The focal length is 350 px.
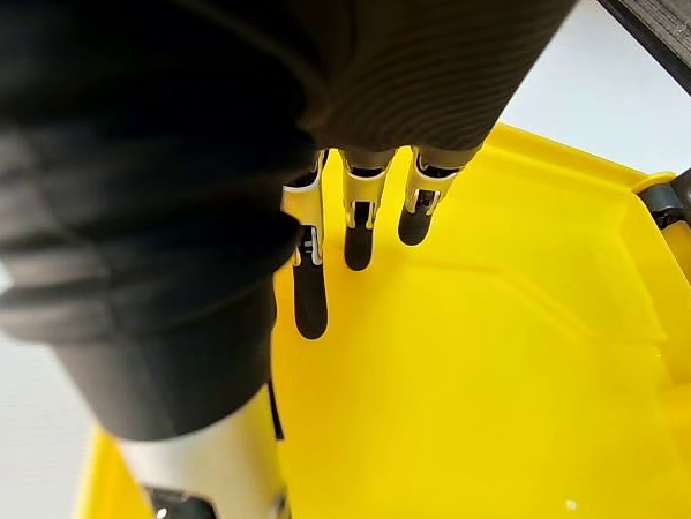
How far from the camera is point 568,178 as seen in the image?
28.1 centimetres

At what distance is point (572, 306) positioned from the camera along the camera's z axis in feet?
0.788

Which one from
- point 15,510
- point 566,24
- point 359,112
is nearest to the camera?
point 359,112

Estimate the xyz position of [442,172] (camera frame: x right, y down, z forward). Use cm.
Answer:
(3.5, -3.1, 12.7)

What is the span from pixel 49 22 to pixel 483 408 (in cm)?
21.8

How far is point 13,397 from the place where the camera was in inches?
5.82

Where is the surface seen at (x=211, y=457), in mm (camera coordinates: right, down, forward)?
(-25, 36, 63)

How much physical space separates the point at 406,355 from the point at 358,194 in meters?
0.095

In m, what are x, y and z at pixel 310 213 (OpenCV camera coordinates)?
(-0.014, -0.019, 0.142)

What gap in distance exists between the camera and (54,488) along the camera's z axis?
0.449 ft

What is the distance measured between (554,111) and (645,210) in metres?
0.144

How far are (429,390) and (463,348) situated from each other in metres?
0.034

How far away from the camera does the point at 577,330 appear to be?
23.7 centimetres

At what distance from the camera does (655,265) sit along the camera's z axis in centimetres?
25.8

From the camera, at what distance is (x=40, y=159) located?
0.126ft

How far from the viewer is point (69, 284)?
4.5cm

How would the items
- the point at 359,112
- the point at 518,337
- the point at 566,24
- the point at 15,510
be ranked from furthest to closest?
the point at 566,24
the point at 518,337
the point at 15,510
the point at 359,112

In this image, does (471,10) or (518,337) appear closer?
(471,10)

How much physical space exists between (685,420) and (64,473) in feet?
1.180

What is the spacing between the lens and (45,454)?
14.1 cm

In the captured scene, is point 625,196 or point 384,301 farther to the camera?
point 625,196

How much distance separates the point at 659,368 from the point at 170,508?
32.4cm

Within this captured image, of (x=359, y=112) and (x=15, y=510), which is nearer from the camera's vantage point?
(x=359, y=112)
